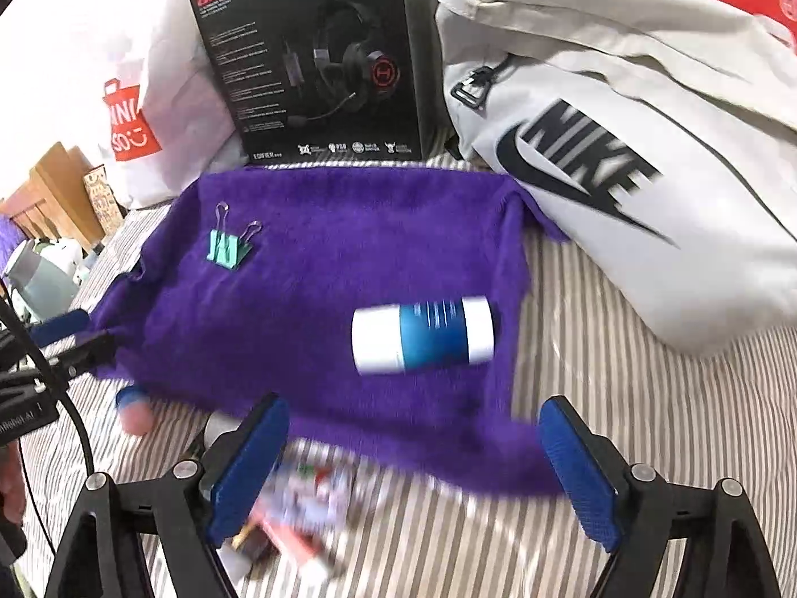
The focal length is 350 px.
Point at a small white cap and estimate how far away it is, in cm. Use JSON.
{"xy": [374, 328], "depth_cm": 18.6}
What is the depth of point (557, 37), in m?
0.170
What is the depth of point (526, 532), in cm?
15.0
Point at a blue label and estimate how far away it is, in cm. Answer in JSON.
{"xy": [434, 333], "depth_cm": 18.2}
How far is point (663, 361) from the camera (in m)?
0.192
